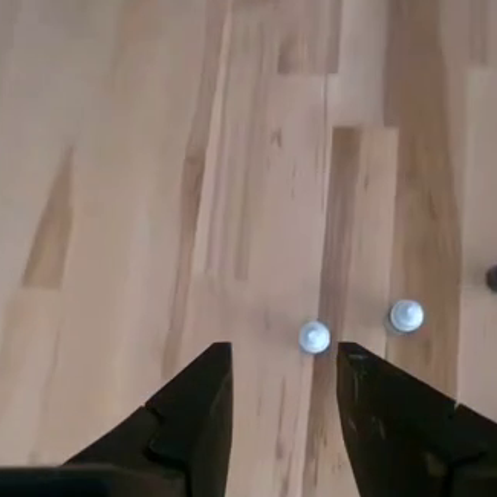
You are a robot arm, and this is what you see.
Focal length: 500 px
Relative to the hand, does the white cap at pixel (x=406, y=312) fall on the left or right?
That's right.
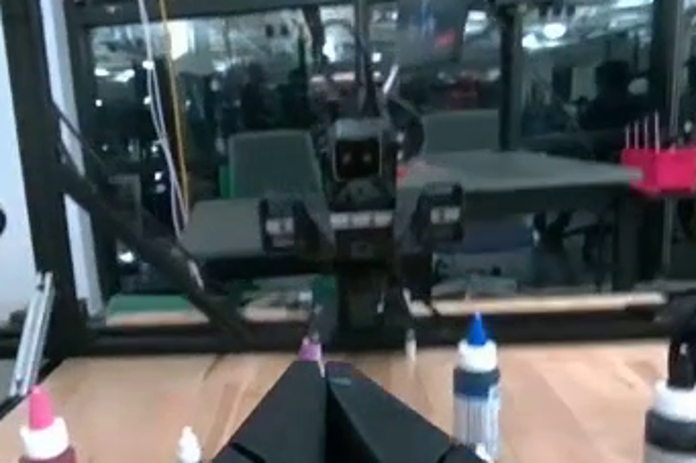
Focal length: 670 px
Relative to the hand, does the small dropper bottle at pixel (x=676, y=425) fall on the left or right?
That's right.
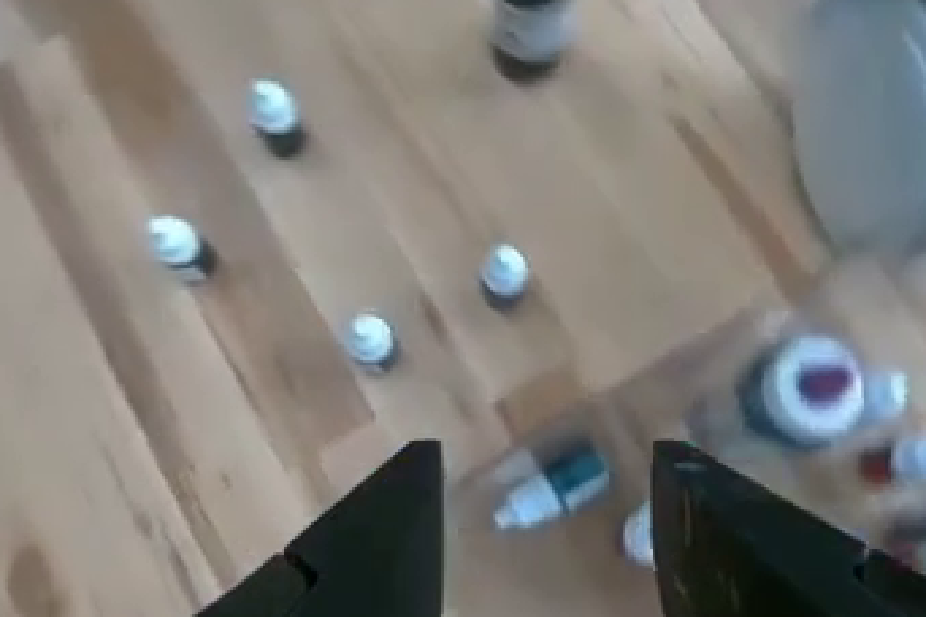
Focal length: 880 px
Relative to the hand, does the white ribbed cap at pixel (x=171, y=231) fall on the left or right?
That's left.
